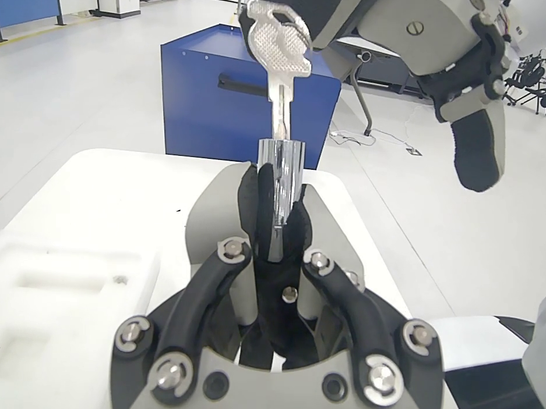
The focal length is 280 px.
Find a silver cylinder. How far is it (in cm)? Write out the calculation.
Position in the image: (284, 156)
Edges: (275, 261), (281, 139)
Size in pixels = sqrt((281 - 275)^2 + (261 - 139)^2) = 122 px
Real size: about 5.0 cm
Depth = focal length * real size / size in pixels = 280 * 5.0 / 122 = 11.5 cm
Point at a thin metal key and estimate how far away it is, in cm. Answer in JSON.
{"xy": [279, 45], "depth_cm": 12.4}
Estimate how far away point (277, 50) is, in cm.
12.4
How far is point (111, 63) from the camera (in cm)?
299.0
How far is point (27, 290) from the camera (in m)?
0.295
